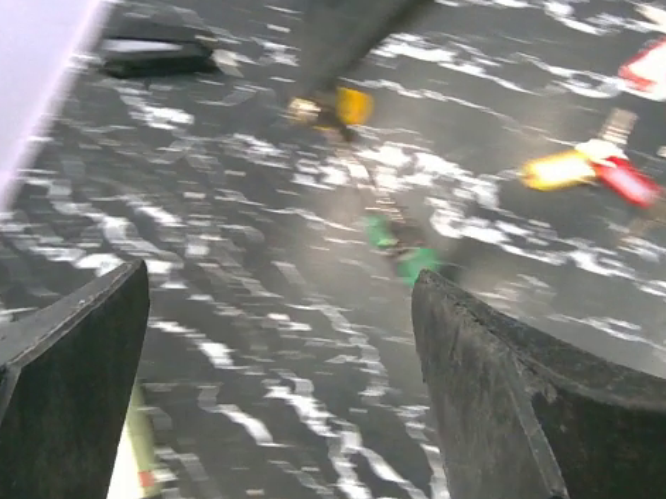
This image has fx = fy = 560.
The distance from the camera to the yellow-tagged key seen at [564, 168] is 0.407 metres.
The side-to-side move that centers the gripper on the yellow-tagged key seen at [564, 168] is 0.211 metres to the right.
